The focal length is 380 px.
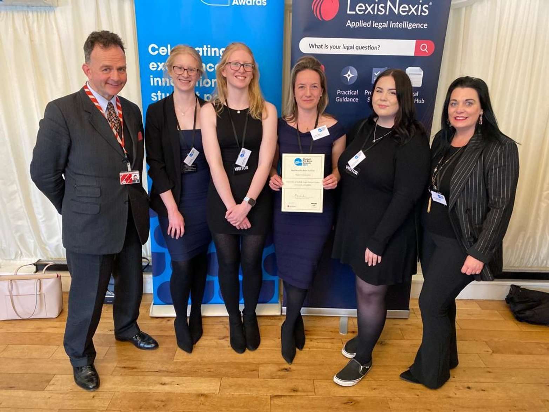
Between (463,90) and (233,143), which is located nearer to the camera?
(463,90)

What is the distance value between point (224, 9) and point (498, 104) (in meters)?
2.12

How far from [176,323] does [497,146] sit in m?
2.13

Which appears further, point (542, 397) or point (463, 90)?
point (542, 397)

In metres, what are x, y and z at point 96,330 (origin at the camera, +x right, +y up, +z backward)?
(-1.27, -0.89, -2.72)

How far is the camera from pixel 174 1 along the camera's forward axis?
7.80 ft

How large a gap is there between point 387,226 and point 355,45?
1.20 metres

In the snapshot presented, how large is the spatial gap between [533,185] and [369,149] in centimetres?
186

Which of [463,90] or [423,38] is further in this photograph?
[423,38]

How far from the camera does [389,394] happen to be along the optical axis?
2199 millimetres

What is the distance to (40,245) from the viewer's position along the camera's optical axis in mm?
3205

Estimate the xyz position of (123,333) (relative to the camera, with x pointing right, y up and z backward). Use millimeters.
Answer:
(-1025, -864, -2588)

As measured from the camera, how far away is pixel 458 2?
103 inches

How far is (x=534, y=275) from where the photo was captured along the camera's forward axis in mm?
3230

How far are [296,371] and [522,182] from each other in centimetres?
229

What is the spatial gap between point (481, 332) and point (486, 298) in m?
0.55

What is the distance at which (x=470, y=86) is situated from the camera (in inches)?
70.8

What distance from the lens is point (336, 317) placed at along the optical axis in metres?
2.96

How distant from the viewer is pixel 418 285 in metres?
3.21

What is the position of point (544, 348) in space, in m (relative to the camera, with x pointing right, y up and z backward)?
(1.88, -0.99, -2.65)

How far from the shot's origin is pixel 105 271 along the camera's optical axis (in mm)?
2174
